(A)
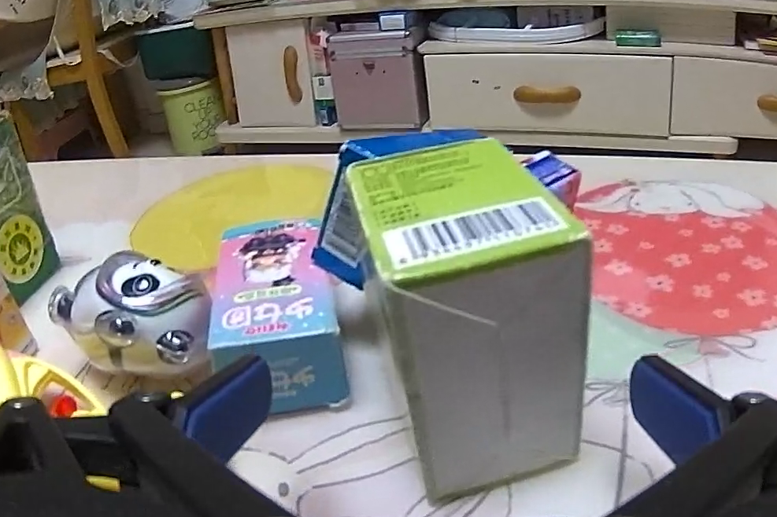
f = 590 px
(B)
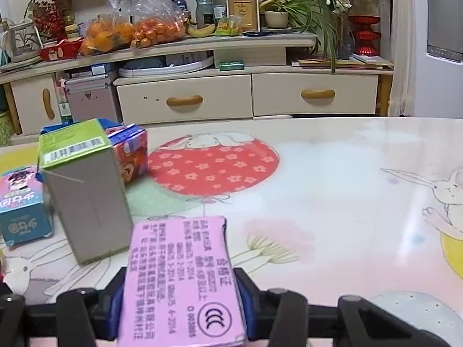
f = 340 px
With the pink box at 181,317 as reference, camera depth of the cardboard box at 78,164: farther.
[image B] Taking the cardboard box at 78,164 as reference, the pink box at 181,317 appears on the right side in the photo.
